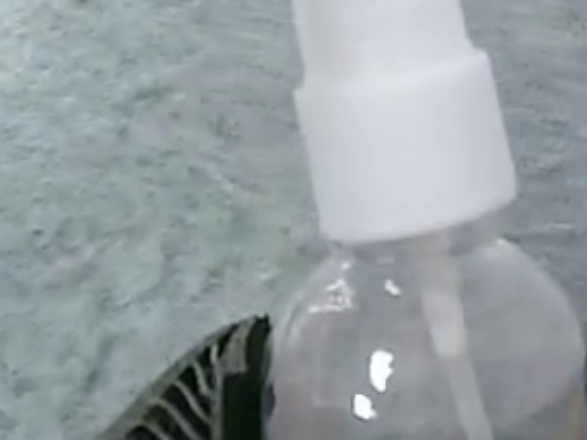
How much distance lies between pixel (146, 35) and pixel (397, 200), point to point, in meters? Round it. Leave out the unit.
0.34
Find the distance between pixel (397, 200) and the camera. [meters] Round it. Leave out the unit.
0.10
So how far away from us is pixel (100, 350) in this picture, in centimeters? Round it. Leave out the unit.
30
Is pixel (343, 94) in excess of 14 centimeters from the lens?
No.
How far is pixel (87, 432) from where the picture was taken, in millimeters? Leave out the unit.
285
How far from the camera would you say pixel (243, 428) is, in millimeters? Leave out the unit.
116
